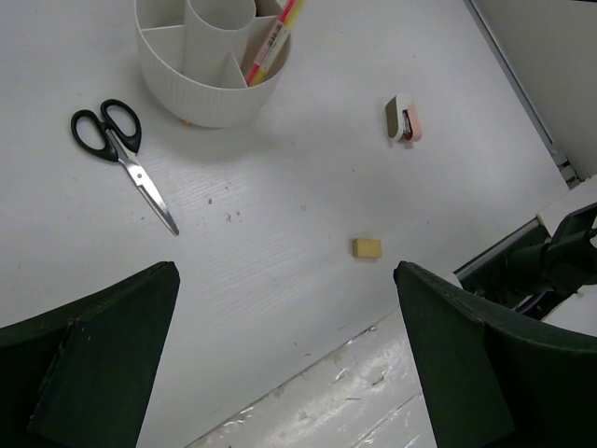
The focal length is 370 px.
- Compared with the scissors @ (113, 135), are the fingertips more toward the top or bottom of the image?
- The fingertips are nearer the bottom of the image than the scissors @ (113, 135).
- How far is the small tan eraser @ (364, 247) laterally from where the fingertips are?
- Something like 0.082 m to the right.
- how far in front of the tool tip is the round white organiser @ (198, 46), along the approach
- 0.263 m or so.
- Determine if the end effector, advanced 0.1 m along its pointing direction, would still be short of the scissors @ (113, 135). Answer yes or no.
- yes
